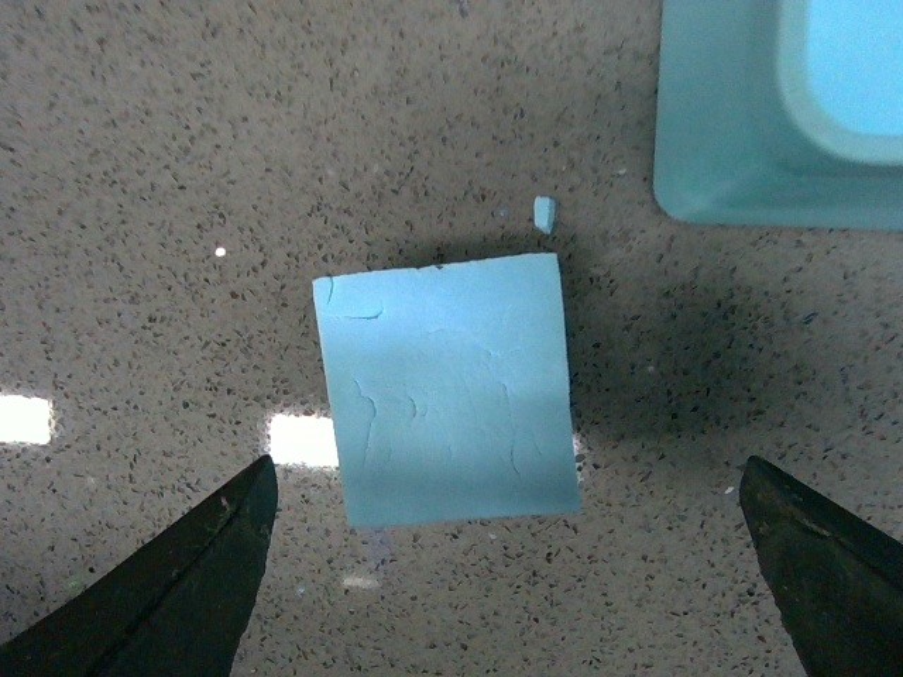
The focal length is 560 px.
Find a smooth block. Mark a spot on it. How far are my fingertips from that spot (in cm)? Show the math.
Where the fingertips would meet: at (496, 471), depth ≈ 10.0 cm
Smooth block: at (446, 356), depth ≈ 13.0 cm
Ahead = object depth − fingertip depth = 13.0 − 10.0 = 3.0 cm
Right of the fingertips ≈ -0.9 cm
Down from the fingertips ≈ -2.0 cm
Total distance = √(ahead² + right² + down²) = √(3.0² + (-0.9)² + (-2.0)²) = 3.7 cm
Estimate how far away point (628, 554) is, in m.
0.184
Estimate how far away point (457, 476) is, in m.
0.130
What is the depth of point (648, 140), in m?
0.176
